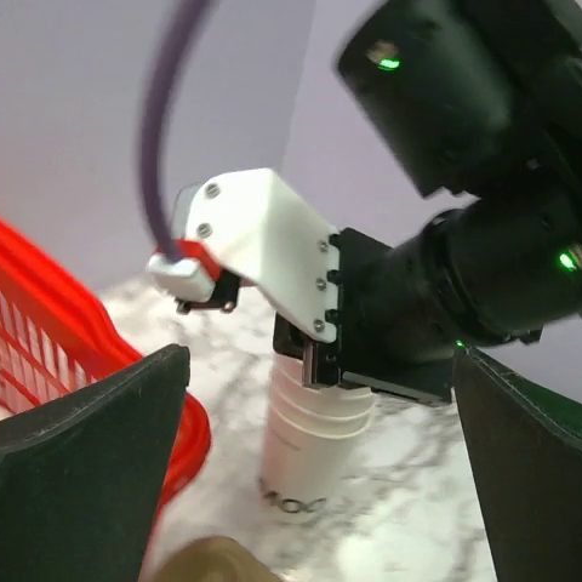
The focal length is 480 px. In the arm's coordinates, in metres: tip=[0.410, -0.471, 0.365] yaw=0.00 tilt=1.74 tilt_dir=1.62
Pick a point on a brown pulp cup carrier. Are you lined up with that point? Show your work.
Brown pulp cup carrier: at (212, 558)
Spot straight below the gripper: below the image
Offset right in the image ≈ -0.017 m
Offset up in the image ≈ 0.024 m
Image right, in the arm's axes = (cos(yaw), sin(yaw)) = (cos(0.00), sin(0.00)) = (1.000, 0.000)
Image up, in the arm's axes = (-sin(yaw), cos(yaw)) = (0.000, 1.000)
Move = offset right × image right + offset up × image up = -0.017 × (1.000, 0.000) + 0.024 × (0.000, 1.000) = (-0.017, 0.024) m
Target = tip + move = (0.410, -0.471) + (-0.017, 0.024) = (0.393, -0.447) m
Distance to move = √((-0.017)² + 0.024²) = 0.029 m
Lined up (within 0.02 m)? 0.029 ≥ 0.02, so no
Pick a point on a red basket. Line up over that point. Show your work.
Red basket: at (18, 309)
Spot straight below the gripper: below the image
Offset right in the image ≈ -0.168 m
Offset up in the image ≈ 0.120 m
Image right, in the arm's axes = (cos(yaw), sin(yaw)) = (cos(0.00), sin(0.00)) = (1.000, 0.000)
Image up, in the arm's axes = (-sin(yaw), cos(yaw)) = (0.000, 1.000)
Move = offset right × image right + offset up × image up = -0.168 × (1.000, 0.000) + 0.120 × (0.000, 1.000) = (-0.168, 0.120) m
Target = tip + move = (0.410, -0.471) + (-0.168, 0.120) = (0.242, -0.351) m
Distance to move = √((-0.168)² + 0.120²) = 0.206 m
Lined up before the move (within 0.02 m)? 0.206 ≥ 0.02, so no
